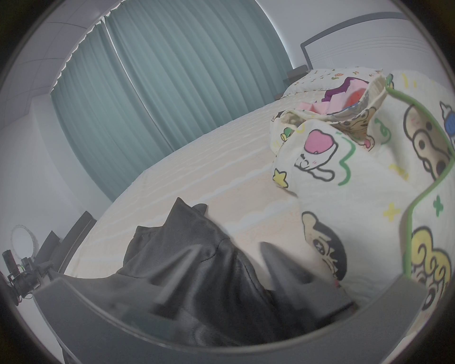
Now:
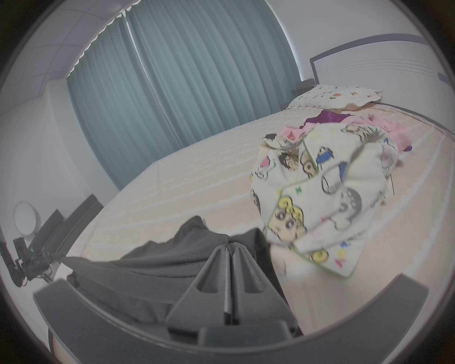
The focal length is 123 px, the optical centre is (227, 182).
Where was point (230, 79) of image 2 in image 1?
[218, 74]
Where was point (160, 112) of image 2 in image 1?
[146, 116]
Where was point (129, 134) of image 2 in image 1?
[117, 144]
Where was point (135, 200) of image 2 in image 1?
[117, 219]
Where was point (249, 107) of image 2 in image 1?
[242, 102]
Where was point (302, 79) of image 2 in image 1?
[294, 67]
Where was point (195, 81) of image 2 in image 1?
[181, 79]
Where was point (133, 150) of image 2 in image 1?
[123, 161]
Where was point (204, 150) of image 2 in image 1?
[196, 150]
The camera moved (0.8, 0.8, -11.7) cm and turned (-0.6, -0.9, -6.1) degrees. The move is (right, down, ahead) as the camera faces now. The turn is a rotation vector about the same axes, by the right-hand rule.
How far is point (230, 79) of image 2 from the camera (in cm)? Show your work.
Match in image 1: (218, 74)
Lens distortion: too large to triangulate
Estimated depth ≈ 111.0 cm
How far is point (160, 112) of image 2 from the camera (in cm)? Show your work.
Match in image 1: (146, 116)
Lens distortion: too large to triangulate
Estimated depth ≈ 124.9 cm
